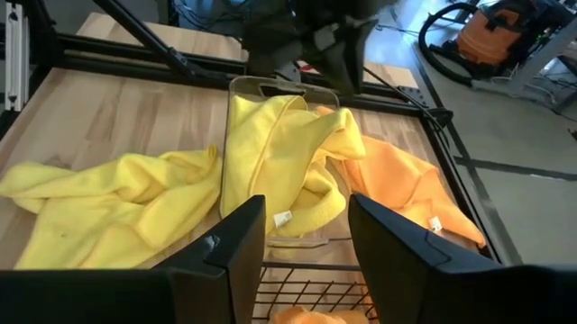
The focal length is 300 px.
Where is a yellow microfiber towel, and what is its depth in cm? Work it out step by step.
Position in the image: (283, 139)
Opposite edges: (287, 236), (300, 97)
Size in pixels = √((300 - 287)² + (236 - 97)²) = 140 px
True size ≈ 18.0 cm
Depth = focal length × true size / size in pixels = 300 × 18.0 / 140 = 38.6 cm
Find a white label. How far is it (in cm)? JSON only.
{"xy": [283, 216], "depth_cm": 34.2}
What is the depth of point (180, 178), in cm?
40.0
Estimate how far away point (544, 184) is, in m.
1.890
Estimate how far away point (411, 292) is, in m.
0.066
